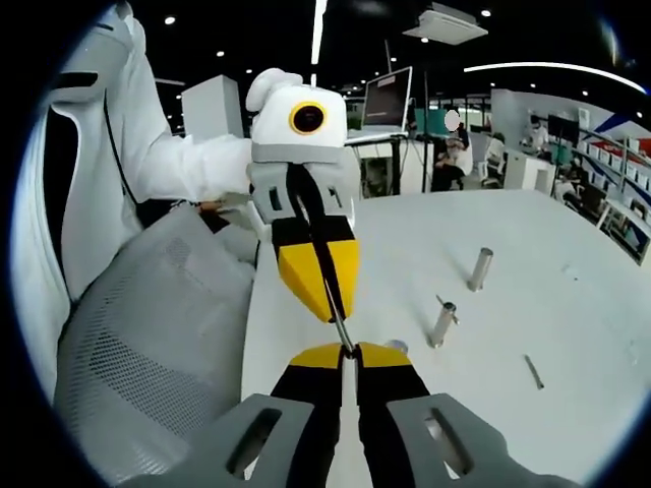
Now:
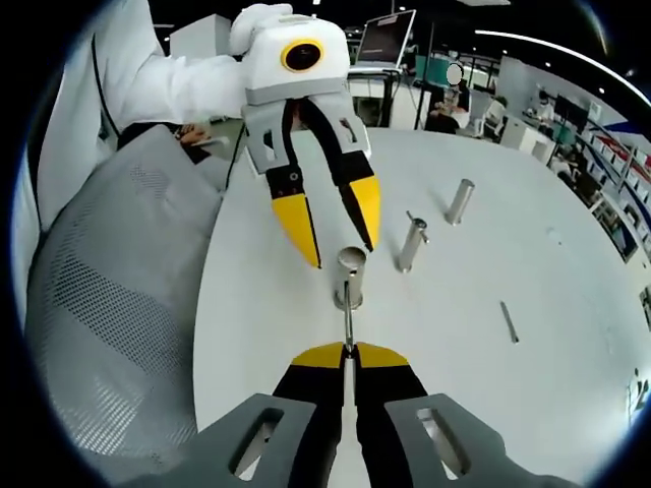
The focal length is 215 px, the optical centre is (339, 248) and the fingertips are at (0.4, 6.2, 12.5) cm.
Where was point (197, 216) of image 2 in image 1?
[227, 291]
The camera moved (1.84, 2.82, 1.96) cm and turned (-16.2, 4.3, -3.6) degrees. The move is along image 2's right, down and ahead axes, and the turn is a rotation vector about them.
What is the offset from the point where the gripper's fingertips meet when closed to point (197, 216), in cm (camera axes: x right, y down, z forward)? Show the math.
In image 1: (227, 291)
Lens distortion: too large to triangulate
Depth ~ 25.3 cm
Right of the camera ~ -20.0 cm
Down from the camera ~ -4.5 cm
Offset = (right, down, depth) - fingertips = (-20.0, -4.5, 25.3) - (0.4, 6.2, 12.5) = (-20.4, -10.7, 12.8) cm
Would closing now pinch that exact spot? no
